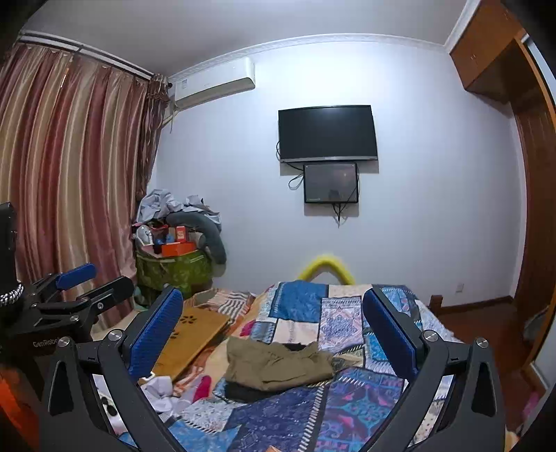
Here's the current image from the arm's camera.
**Where in the image can you see the wooden board? Not visible? Then just say absent.**
x=198, y=330

**Can the camera see the patchwork quilt right now?**
Yes

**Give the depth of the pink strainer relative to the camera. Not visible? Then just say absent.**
absent

**I need to know if the spot at x=302, y=365 is closer than 0.3 meters to the camera.**
No

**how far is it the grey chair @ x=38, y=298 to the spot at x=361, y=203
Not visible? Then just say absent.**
absent

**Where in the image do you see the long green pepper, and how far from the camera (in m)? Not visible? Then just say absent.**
absent

